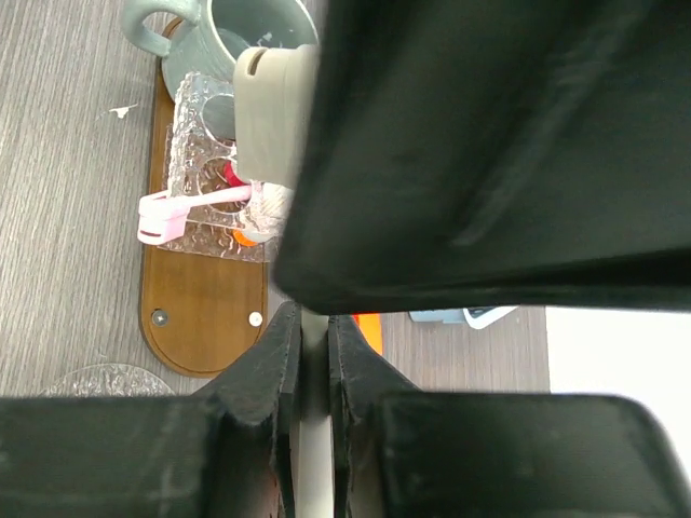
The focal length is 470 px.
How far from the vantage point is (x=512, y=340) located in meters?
0.63

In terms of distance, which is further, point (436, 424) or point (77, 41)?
point (77, 41)

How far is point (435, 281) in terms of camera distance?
0.07 m

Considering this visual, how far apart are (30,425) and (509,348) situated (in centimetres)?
64.6

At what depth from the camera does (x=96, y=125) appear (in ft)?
1.15

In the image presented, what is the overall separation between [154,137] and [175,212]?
18.1 centimetres

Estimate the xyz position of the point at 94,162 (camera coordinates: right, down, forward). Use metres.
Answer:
(-0.191, -0.074, 0.346)

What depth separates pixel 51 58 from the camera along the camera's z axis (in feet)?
1.11

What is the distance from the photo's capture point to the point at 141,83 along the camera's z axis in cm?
38.0

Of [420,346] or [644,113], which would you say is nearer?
[644,113]

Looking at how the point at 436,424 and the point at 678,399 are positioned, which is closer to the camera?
the point at 436,424

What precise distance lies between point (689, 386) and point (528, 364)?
0.583 feet

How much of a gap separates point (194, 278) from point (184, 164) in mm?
102

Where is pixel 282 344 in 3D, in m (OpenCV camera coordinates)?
(-0.014, 0.019, 0.104)

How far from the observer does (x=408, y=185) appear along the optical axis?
6.4 centimetres

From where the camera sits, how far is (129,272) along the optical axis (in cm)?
34.7

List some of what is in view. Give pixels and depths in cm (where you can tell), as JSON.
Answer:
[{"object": "pink toothbrush", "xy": [188, 205], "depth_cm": 23.3}, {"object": "mug", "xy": [242, 32], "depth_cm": 38.9}, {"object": "clear textured glass holder", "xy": [199, 140]}]

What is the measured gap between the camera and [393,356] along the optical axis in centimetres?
49.5
